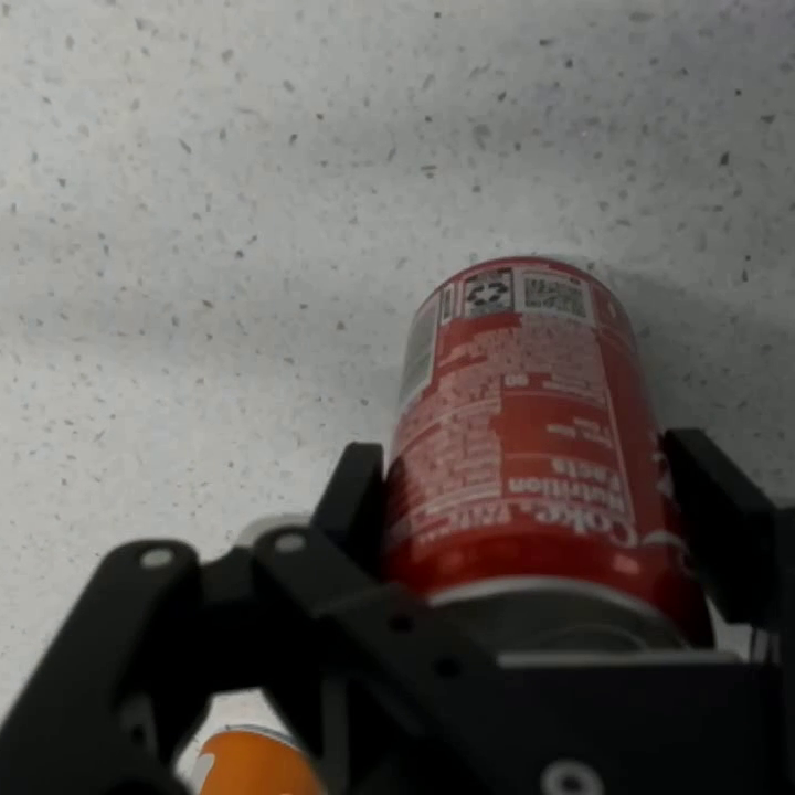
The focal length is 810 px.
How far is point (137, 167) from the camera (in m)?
0.203
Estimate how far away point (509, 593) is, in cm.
11.6
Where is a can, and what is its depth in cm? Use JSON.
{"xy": [532, 537], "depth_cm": 12.0}
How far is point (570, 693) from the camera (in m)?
0.092
